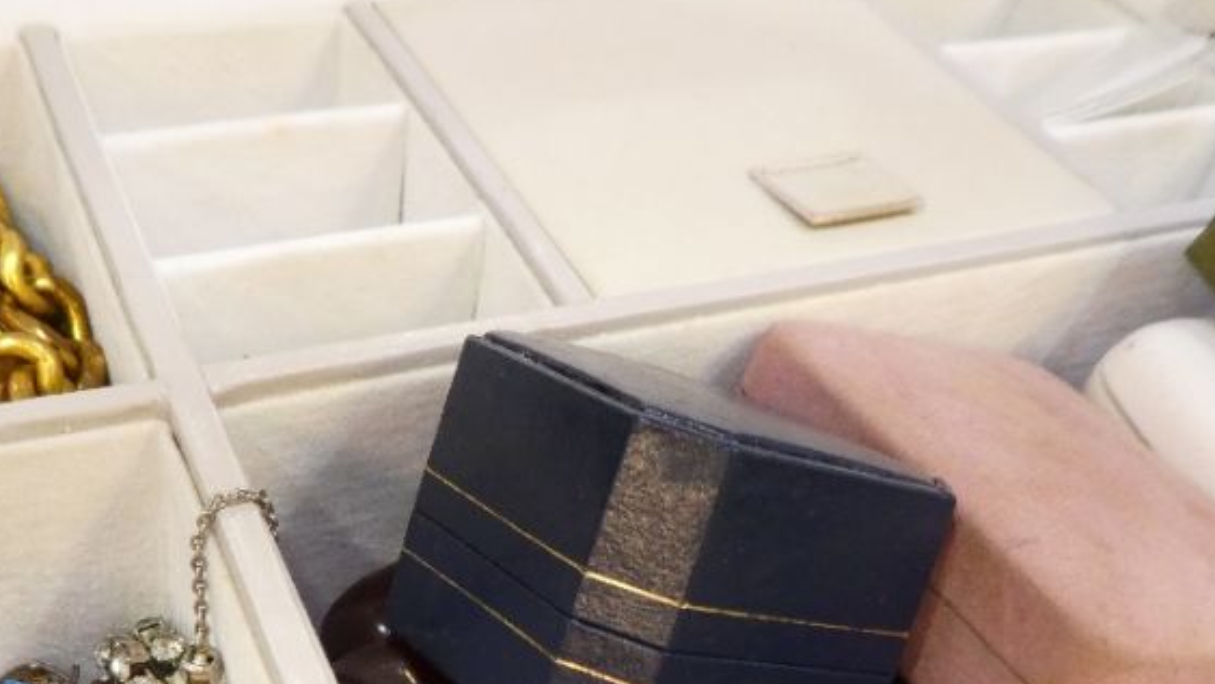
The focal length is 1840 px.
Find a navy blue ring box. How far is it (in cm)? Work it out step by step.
Location: (661, 572)
Edge pixels: (419, 486), (898, 654)
Size in the image = sqrt((898 - 419)**2 + (654 - 486)**2) = 508 px
Real size ~ 5.6 cm
Depth = focal length * real size / size in the image = 1840 * 5.6 / 508 = 20.3 cm
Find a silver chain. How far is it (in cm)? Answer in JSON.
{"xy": [208, 665], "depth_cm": 22.2}
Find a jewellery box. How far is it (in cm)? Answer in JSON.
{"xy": [1075, 575], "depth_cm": 21.1}
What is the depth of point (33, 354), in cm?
25.1
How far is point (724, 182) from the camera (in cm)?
28.5
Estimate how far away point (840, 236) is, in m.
0.275
